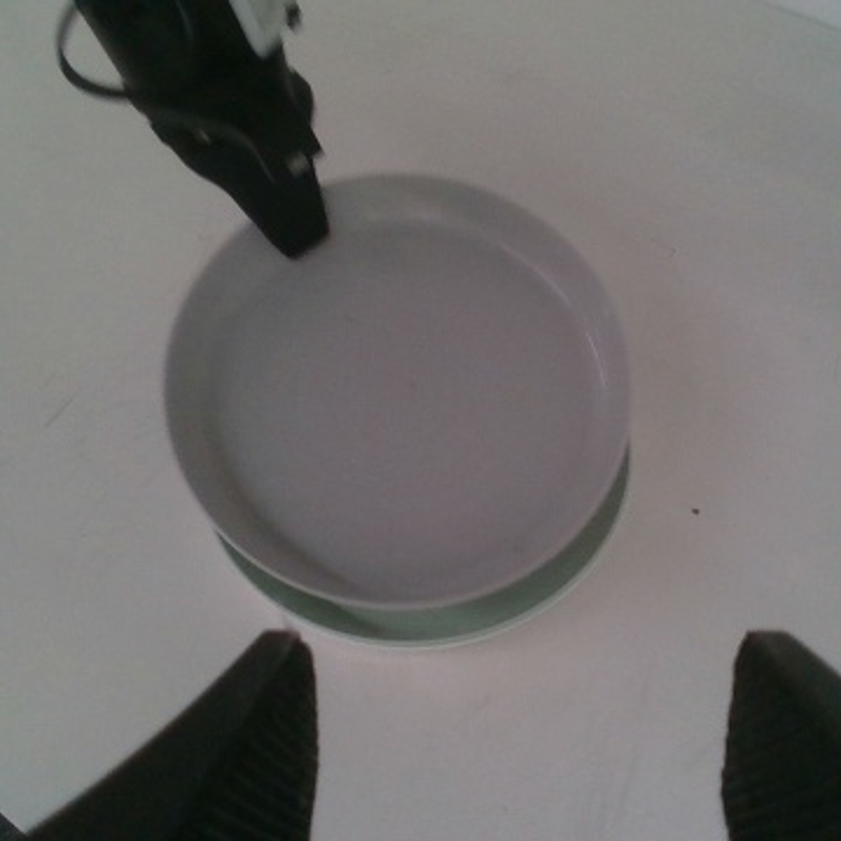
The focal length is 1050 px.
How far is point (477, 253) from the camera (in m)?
0.496
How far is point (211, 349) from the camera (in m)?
0.468
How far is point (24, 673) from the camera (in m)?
0.430
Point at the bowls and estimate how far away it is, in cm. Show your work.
Pixel: (400, 421)
Edges: (208, 518), (608, 298)
Size in pixels = sqrt((608 - 208)^2 + (518 - 298)^2) = 457 px
Actual size: about 19.5 cm
Depth = focal length * actual size / size in pixels = 1050 * 19.5 / 457 = 44.8 cm
